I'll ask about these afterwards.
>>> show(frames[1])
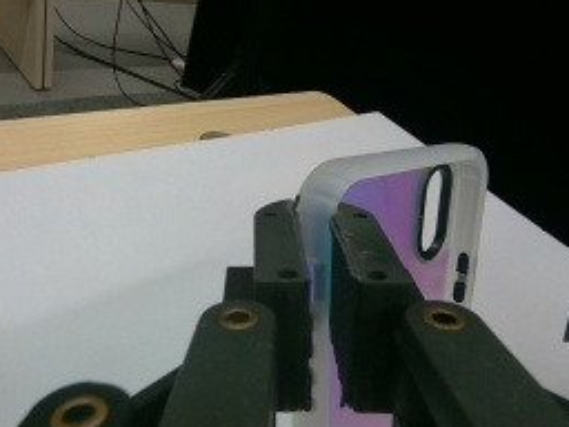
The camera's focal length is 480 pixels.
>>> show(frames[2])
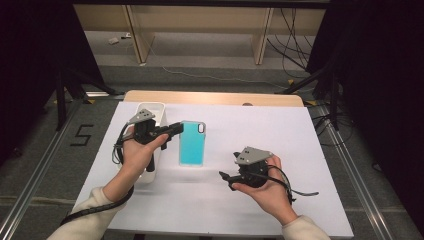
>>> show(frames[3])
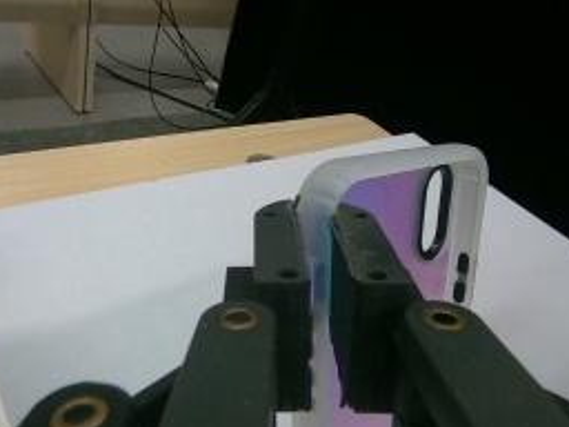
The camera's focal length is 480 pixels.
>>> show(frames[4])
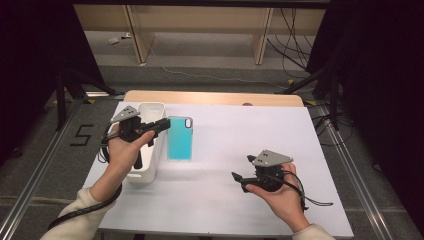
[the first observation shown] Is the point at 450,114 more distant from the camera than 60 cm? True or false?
True
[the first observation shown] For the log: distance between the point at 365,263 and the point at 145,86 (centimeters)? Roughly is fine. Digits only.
193
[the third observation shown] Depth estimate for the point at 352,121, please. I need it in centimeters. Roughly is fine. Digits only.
69
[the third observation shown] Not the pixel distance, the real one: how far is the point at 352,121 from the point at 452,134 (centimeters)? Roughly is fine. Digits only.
62
